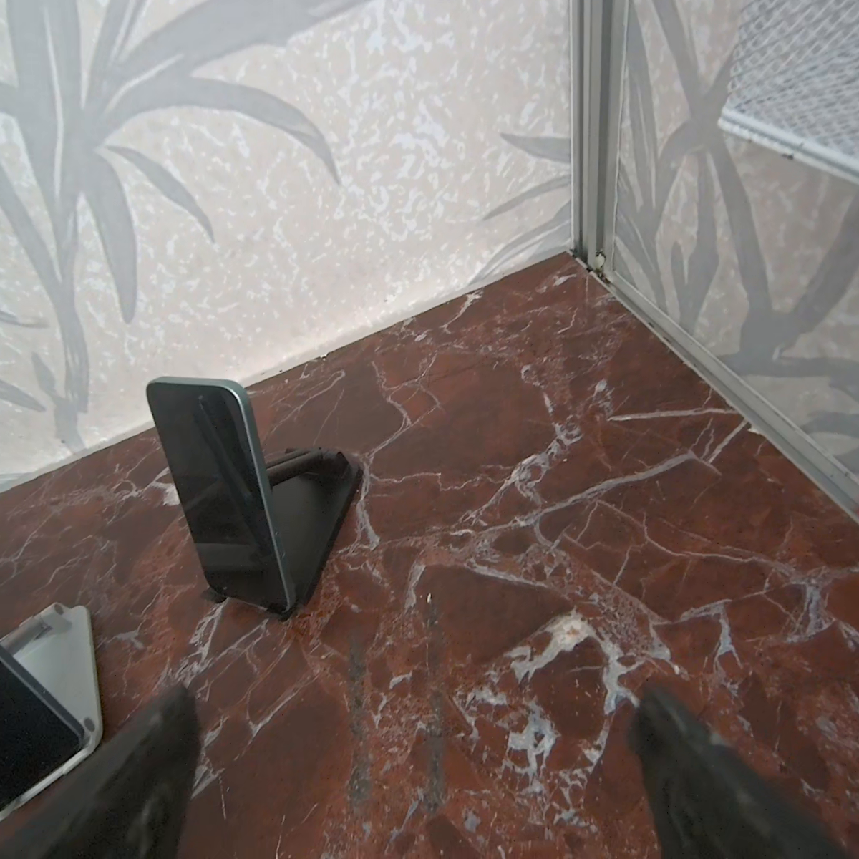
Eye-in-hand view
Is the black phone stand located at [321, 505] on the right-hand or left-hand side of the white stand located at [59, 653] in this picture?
Right
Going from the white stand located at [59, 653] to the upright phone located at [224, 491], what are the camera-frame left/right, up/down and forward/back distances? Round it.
14 cm right, then 12 cm up, then 6 cm back
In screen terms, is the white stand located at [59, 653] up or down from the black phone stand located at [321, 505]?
Down
